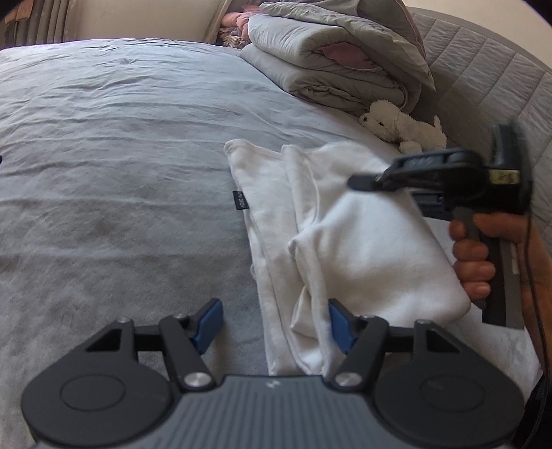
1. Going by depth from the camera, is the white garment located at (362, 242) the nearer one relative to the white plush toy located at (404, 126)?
yep
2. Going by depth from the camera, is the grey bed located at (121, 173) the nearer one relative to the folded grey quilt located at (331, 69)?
yep
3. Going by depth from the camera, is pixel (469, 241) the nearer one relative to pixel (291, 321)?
nope
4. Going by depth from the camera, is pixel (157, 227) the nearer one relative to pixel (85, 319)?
nope
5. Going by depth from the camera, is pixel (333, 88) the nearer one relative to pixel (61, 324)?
nope
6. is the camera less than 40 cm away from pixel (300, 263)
yep
